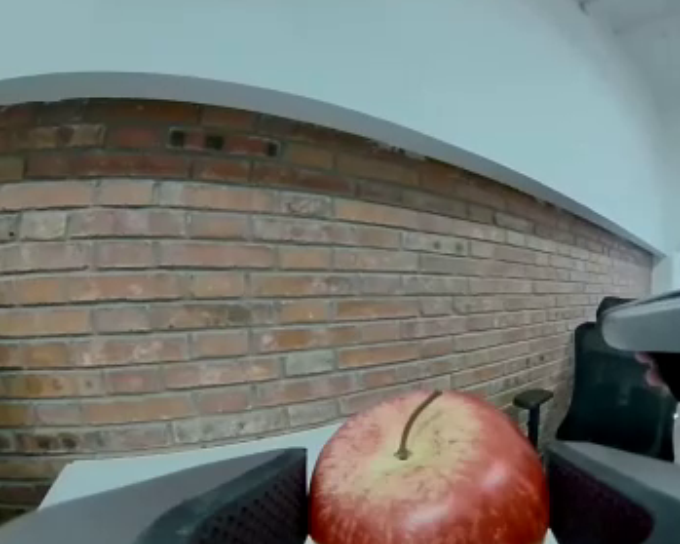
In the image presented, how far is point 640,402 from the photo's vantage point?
2.148 ft

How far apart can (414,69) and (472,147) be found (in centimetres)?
22.8

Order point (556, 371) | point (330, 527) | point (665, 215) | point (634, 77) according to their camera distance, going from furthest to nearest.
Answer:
point (665, 215) → point (634, 77) → point (556, 371) → point (330, 527)

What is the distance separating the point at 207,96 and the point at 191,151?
10.9 centimetres

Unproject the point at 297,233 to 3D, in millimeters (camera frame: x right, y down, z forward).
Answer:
(-91, -82, 647)

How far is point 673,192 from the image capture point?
5.038ft

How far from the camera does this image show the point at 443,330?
0.770 meters

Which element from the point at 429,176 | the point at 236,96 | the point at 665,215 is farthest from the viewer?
the point at 665,215

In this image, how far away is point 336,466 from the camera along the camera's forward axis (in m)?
0.068

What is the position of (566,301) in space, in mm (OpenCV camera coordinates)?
(967, 104, 1021)

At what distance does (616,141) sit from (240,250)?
5.778 ft

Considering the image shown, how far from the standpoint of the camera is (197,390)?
1.839ft

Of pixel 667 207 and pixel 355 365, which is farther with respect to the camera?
pixel 667 207

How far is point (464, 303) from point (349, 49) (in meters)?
0.695

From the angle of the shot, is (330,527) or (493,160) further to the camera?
(493,160)

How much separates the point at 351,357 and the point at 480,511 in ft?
2.119

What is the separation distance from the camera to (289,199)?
644 mm

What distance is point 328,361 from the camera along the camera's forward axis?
2.152 ft

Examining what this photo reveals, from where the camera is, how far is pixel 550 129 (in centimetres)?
79.7

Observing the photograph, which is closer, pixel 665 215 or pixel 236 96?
pixel 236 96

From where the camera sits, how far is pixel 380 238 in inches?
28.12

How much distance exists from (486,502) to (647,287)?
9.547ft

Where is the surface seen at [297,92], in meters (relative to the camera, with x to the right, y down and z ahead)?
(-0.089, -0.316, 0.512)
